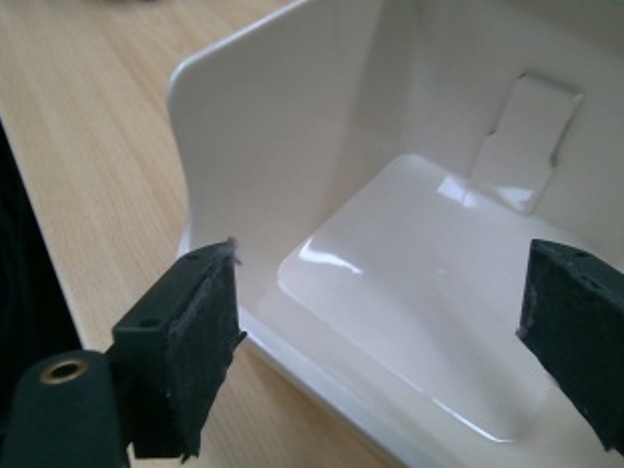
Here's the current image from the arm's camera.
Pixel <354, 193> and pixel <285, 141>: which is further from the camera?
pixel <354, 193>
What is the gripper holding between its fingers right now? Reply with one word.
Nothing
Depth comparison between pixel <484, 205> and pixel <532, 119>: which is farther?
pixel <484, 205>
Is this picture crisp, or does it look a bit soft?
It looks a bit soft and grainy, without very crisp detail.
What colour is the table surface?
Light wood brown
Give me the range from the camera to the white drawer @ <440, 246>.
around 0.222 m
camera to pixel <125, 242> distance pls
around 0.223 m
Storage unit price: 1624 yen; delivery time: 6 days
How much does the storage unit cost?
The storage unit costs 1624 yen.
